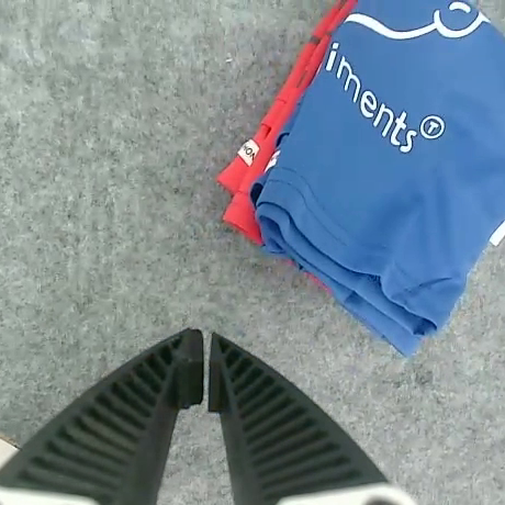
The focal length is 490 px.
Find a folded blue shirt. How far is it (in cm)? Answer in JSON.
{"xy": [402, 154], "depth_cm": 26.5}
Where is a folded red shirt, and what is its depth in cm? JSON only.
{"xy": [259, 165], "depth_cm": 24.8}
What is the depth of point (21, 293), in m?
0.25
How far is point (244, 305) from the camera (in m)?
0.28
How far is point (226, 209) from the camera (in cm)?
25.5
